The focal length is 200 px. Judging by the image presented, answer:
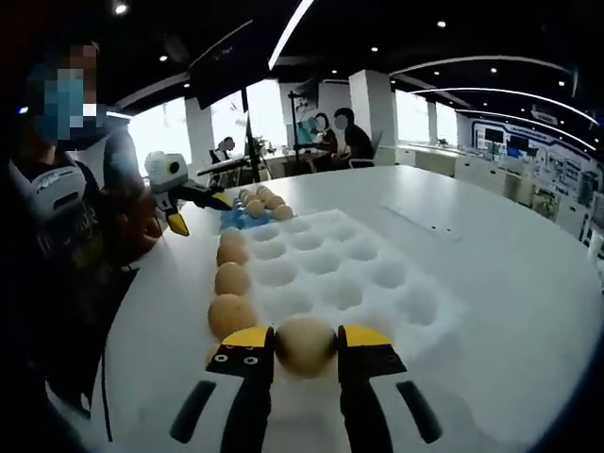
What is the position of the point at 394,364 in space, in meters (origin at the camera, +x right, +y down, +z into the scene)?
(0.038, 0.055, 0.065)

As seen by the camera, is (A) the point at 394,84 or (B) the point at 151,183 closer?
(B) the point at 151,183

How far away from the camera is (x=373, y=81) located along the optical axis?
3329 millimetres

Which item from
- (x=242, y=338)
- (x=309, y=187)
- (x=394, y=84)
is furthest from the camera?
(x=394, y=84)

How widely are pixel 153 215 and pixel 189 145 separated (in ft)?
15.559

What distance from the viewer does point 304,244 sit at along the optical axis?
0.274m

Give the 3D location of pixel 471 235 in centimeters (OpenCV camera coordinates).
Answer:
(33.1, 0.3, 29.6)

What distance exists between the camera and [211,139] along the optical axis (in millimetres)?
4012

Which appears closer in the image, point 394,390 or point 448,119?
point 394,390

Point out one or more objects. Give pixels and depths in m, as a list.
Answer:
- egg [304, 344]: 0.094 m
- white tray [377, 283]: 0.189 m

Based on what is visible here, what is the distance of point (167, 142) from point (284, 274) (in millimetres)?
5215

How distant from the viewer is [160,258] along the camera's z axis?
1.124 feet

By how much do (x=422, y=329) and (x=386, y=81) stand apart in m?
5.243

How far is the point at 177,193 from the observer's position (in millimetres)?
341

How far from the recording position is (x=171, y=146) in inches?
144.50

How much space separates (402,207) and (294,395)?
1.512 ft

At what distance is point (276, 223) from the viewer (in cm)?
34.2

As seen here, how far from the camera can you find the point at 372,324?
0.146 meters
